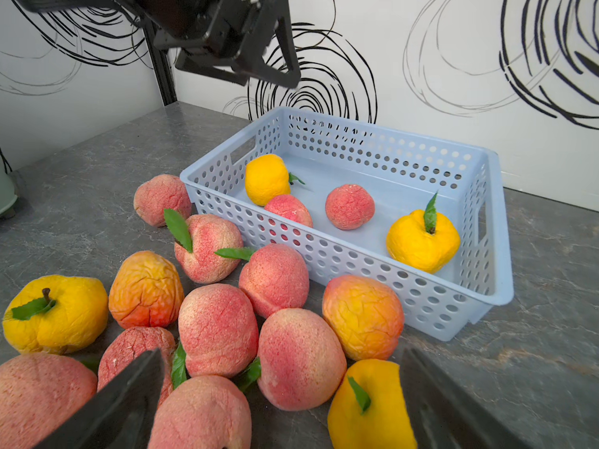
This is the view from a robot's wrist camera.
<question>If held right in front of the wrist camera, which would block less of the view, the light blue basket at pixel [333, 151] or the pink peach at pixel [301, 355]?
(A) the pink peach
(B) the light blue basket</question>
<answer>A</answer>
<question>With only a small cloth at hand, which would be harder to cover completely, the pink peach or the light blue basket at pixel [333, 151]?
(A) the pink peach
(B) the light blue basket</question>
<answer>B</answer>
